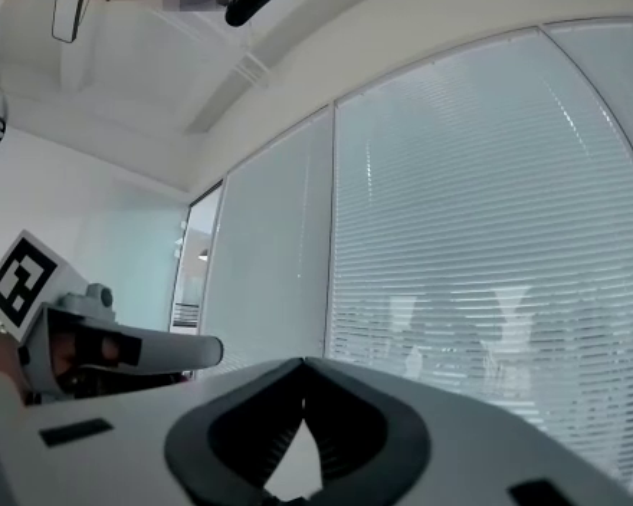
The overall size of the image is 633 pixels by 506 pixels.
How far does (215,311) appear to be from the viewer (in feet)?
4.454

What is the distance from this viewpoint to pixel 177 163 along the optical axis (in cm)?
220.3

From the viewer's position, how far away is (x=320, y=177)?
104.9 centimetres

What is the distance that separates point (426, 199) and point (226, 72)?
229.9 centimetres

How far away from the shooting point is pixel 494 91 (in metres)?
0.582

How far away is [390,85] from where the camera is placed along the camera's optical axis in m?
0.905

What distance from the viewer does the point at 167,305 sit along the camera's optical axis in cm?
191.9

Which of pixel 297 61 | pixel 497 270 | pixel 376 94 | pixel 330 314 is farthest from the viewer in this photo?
pixel 297 61

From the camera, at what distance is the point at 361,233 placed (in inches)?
32.73

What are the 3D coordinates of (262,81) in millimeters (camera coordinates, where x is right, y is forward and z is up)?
(-552, 1844, 1751)

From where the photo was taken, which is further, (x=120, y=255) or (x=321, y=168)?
(x=120, y=255)

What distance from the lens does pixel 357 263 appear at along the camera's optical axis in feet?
2.665

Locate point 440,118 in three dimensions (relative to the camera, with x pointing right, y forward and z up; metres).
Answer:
(0.494, 0.713, 0.536)

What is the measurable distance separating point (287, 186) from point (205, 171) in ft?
4.707

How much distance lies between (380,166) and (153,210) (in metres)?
2.222

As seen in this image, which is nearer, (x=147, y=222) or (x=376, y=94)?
(x=376, y=94)

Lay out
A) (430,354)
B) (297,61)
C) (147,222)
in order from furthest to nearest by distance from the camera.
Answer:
(147,222), (297,61), (430,354)

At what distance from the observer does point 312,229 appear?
0.995 m

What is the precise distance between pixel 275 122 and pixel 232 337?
1.480m

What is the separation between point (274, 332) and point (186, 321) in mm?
1590

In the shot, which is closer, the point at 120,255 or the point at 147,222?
the point at 120,255

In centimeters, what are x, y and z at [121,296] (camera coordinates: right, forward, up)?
(-180.6, 160.2, -40.7)

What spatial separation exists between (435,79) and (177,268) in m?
2.543
